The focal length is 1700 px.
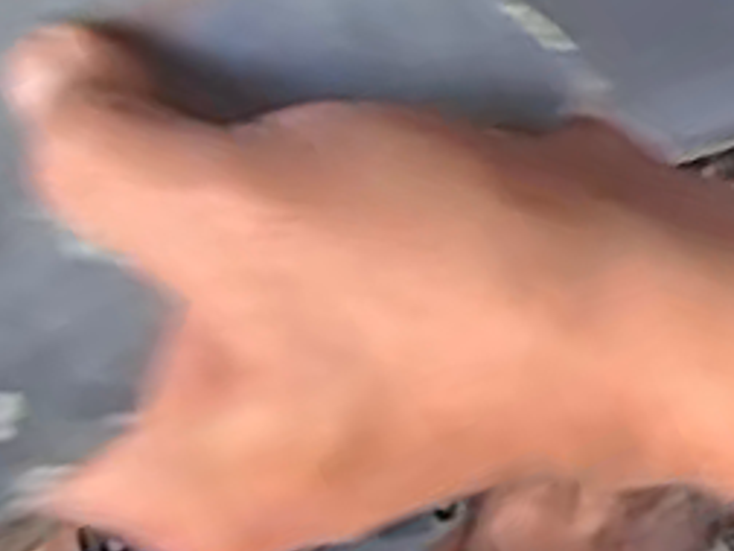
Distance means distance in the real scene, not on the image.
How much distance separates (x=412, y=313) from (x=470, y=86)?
55 millimetres

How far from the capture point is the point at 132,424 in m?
0.280

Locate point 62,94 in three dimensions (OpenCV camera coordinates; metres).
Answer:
(-0.050, -0.030, 0.280)

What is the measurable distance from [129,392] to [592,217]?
3.29 inches

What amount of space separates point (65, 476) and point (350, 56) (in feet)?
0.277

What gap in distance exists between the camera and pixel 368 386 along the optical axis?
25.6cm

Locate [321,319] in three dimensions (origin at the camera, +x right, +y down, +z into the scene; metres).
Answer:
(-0.007, 0.006, 0.253)

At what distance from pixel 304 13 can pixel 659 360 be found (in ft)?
0.296

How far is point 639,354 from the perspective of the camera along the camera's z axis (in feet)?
0.826

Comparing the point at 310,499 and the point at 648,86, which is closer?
the point at 310,499

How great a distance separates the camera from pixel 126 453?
27.8 cm

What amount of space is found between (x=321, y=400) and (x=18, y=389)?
5.7 centimetres

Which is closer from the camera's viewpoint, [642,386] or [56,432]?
[642,386]

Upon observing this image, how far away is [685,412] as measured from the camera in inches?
9.94

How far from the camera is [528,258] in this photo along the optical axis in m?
0.251

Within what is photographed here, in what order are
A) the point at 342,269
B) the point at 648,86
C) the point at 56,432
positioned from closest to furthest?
the point at 342,269 < the point at 56,432 < the point at 648,86

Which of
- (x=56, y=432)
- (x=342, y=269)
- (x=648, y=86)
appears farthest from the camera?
(x=648, y=86)

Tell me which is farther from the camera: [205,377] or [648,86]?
[648,86]

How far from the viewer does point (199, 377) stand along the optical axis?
273 millimetres

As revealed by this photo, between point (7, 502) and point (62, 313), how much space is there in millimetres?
33

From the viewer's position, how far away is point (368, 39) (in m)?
0.291

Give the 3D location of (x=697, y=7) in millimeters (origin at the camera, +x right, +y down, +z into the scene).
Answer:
(75, -61, 381)

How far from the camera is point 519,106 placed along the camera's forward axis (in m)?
0.289
